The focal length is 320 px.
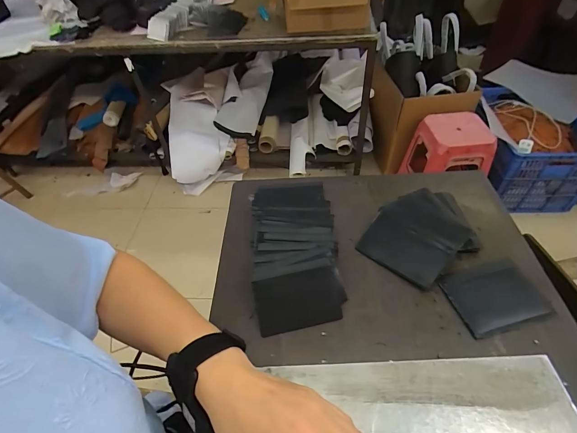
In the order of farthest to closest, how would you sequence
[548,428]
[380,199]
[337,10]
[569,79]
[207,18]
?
[569,79]
[207,18]
[337,10]
[380,199]
[548,428]

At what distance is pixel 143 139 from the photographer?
1883 mm

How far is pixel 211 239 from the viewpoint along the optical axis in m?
1.90

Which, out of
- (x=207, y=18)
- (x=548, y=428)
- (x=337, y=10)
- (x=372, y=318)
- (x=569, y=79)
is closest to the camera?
(x=548, y=428)

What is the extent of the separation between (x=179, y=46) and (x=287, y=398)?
1.52 metres

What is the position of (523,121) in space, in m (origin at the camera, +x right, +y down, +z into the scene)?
(1.276, -0.516, 1.756)

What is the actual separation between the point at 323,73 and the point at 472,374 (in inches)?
93.55

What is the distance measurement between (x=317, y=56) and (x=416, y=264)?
213.2 cm

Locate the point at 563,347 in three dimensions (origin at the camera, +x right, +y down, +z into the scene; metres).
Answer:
(0.300, 0.143, 0.355)

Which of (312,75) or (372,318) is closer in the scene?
(372,318)

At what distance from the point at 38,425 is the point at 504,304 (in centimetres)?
44.9

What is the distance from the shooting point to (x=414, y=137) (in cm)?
171.6

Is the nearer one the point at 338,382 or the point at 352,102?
the point at 338,382

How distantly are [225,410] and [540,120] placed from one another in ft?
7.11

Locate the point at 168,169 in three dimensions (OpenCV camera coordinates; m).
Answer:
(-0.744, -0.290, 1.984)

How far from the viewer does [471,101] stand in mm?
1611

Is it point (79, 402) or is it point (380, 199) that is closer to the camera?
point (79, 402)

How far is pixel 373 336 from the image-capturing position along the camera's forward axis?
377 millimetres

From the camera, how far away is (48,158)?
210.6cm

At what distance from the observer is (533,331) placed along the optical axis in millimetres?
368

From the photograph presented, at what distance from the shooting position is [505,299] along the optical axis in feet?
1.29

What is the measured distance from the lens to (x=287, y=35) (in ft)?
4.55

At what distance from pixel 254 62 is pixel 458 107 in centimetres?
122.6
